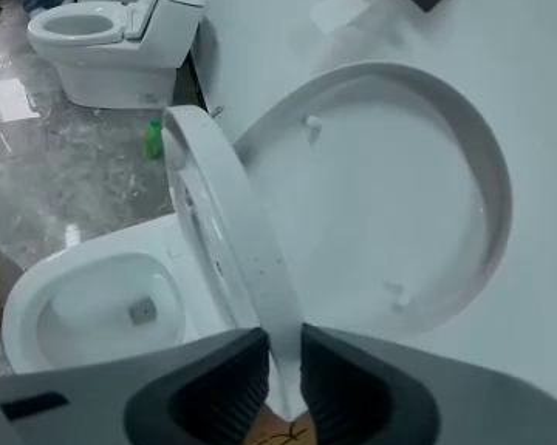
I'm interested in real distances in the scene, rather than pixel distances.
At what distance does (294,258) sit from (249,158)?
0.604 ft

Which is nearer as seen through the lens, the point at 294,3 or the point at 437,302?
the point at 437,302

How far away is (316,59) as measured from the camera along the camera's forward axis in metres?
0.497

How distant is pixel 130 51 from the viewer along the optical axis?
69.9cm

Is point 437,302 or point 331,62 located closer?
point 437,302

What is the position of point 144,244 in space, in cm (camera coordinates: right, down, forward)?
(-30.2, 5.2, 48.7)

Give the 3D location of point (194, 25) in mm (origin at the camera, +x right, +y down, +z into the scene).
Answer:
(-334, -764, 709)

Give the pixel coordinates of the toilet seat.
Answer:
(231, 230)

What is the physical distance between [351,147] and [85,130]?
1193 mm

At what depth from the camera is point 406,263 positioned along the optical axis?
251mm

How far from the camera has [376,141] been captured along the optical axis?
24.8 cm

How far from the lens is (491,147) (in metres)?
0.155

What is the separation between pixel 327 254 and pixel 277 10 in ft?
2.422

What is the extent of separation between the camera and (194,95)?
122.4 cm

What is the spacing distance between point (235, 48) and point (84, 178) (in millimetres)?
821

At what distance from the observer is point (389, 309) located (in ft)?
0.881

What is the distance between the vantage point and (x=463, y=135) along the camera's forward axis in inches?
7.00

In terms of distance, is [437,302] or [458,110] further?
[437,302]
